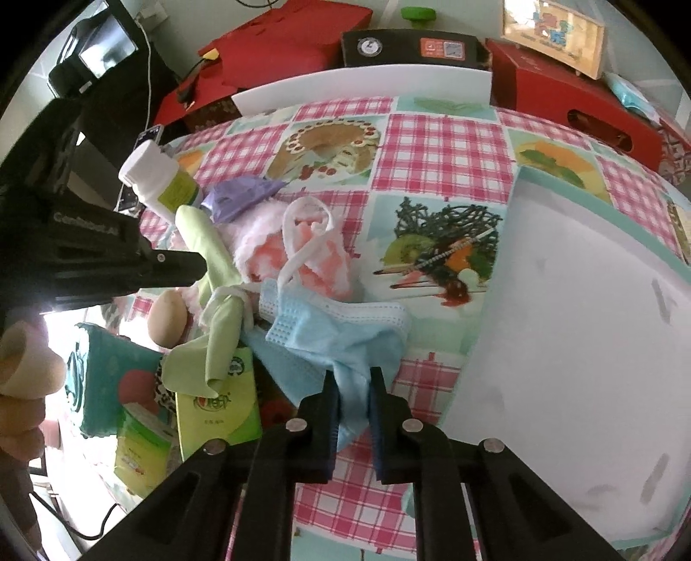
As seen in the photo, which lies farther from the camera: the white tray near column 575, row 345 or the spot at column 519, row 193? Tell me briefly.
The spot at column 519, row 193, it's more distant.

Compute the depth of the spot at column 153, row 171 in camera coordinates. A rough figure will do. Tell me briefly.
About 0.18 meters.

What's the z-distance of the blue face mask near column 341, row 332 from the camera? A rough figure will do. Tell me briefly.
Looks like 0.12 meters.

